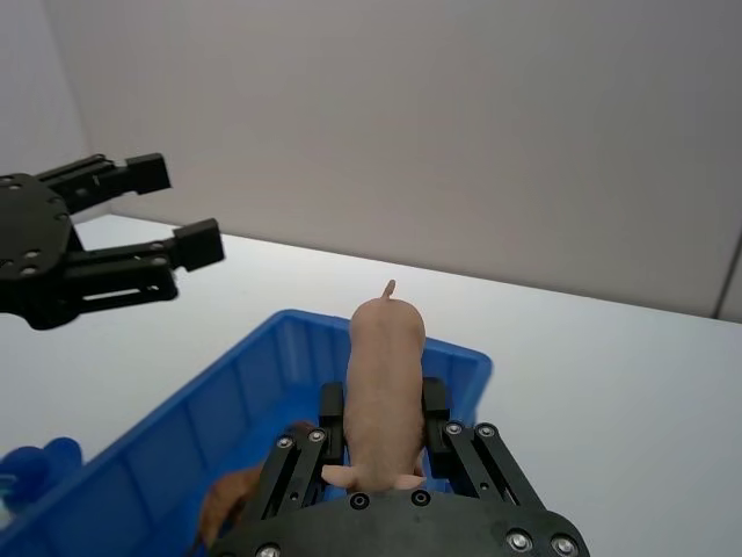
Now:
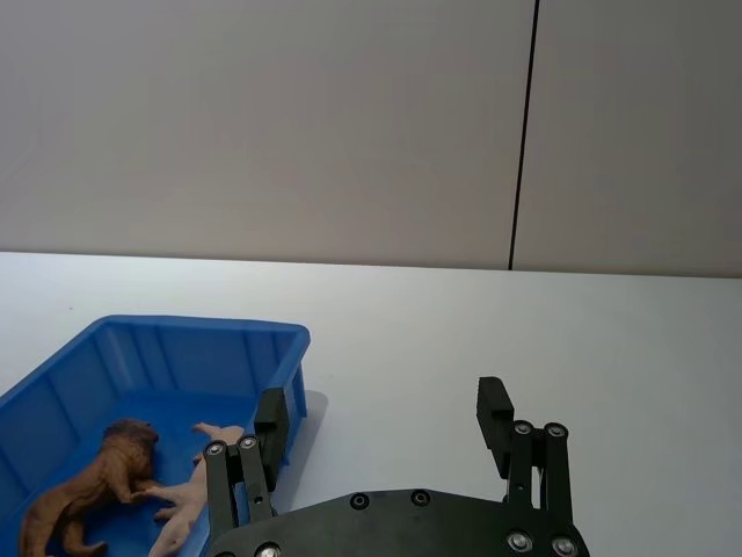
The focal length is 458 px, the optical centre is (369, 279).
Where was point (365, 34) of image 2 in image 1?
[580, 36]
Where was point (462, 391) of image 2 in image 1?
[659, 461]
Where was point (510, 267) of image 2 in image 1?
[716, 316]
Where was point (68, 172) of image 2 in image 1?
[256, 164]
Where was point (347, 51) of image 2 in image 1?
[555, 55]
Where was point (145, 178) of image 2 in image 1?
[322, 174]
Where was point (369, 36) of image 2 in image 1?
[584, 39]
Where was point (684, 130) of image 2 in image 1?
out of view
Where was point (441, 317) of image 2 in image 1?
[628, 363]
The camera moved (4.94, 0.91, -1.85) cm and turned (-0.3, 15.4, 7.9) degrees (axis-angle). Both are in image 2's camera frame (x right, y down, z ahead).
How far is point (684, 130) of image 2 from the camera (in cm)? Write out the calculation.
Same point in image 1: out of view, so can't triangulate
Estimated depth ≈ 45.5 cm
